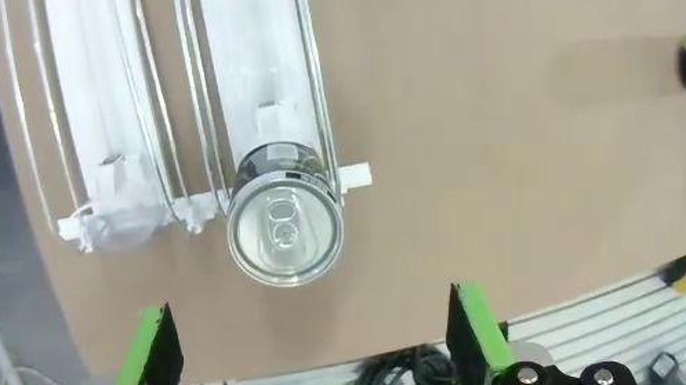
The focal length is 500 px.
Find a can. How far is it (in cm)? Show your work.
Position in the image: (285, 213)
Endpoints: (228, 214), (341, 214)
Apparent size = 341 - 228 = 113 px
Physical size ≈ 5.2 cm
Depth = focal length * physical size / apparent size = 500 * 5.2 / 113 = 23.0 cm
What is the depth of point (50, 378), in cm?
140.9
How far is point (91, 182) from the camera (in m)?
0.360
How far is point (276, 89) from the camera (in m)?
0.353
